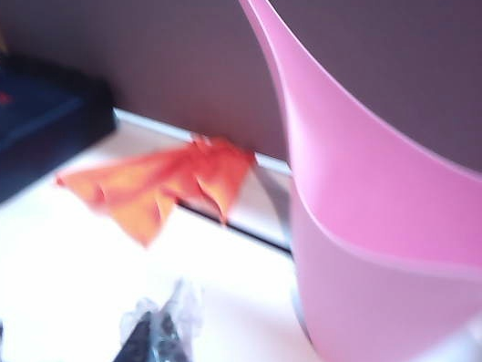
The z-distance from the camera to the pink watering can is 32 cm.
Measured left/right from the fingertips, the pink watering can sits 15 cm to the right.
